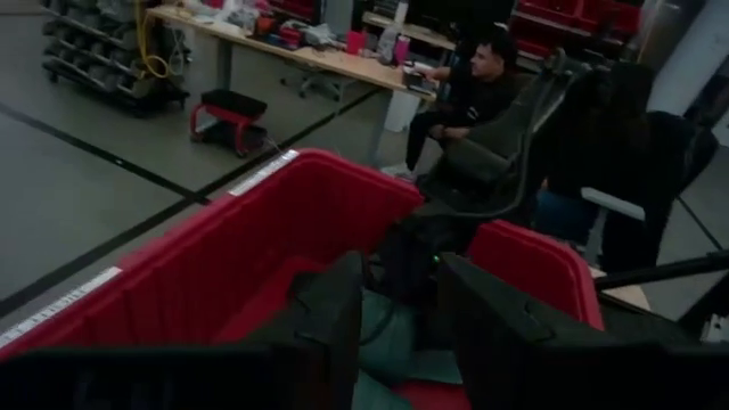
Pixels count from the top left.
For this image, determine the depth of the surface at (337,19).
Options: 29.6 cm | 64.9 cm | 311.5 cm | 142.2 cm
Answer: 311.5 cm
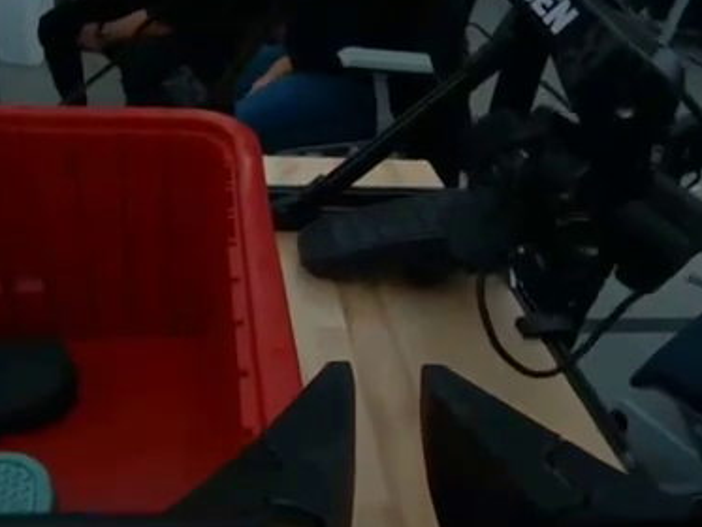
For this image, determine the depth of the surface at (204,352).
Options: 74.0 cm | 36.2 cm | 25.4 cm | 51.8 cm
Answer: 51.8 cm
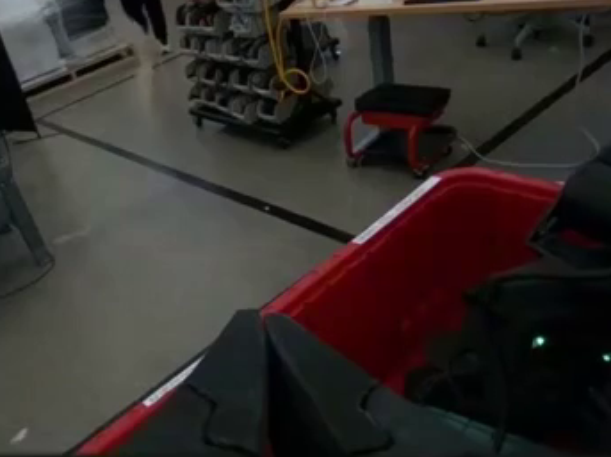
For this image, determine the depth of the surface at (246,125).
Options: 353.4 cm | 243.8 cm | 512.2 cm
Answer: 353.4 cm
